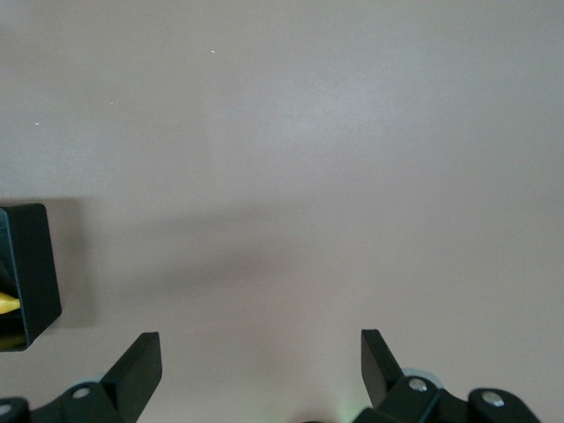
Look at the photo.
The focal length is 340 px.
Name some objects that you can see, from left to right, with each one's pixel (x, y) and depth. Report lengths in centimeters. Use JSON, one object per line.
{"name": "yellow object", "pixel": [8, 304], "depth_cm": 61.4}
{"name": "black box", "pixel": [27, 269], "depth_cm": 55.6}

